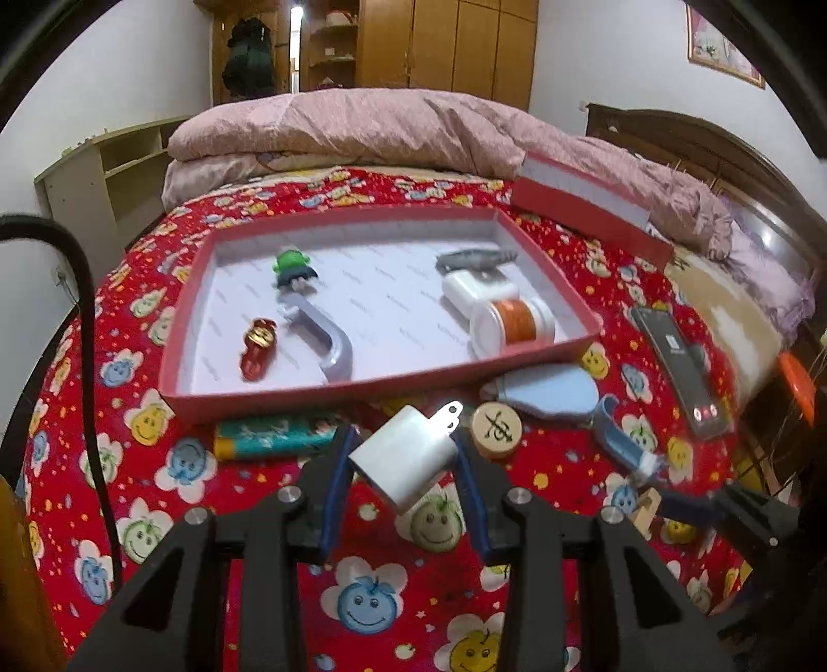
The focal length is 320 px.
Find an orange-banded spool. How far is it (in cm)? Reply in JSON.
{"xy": [511, 325], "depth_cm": 17.0}
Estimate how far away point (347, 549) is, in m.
0.12
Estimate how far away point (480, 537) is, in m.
0.07
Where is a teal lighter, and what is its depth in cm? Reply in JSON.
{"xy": [274, 437], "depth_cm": 14.5}
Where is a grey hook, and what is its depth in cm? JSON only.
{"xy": [325, 336], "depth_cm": 18.5}
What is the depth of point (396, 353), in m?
0.20
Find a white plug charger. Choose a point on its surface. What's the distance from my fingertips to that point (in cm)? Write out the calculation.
Where the fingertips would meet: at (399, 436), depth ≈ 13.1 cm
White plug charger: at (409, 458), depth ≈ 10.0 cm
Forward = object depth − fingertip depth = 10.0 − 13.1 = -3.1 cm
Right of the fingertips ≈ 0.3 cm
Down from the fingertips ≈ -0.1 cm
Total distance = √(forward² + right² + down²) = √((-3.1)² + 0.3² + (-0.1)²) = 3.1 cm
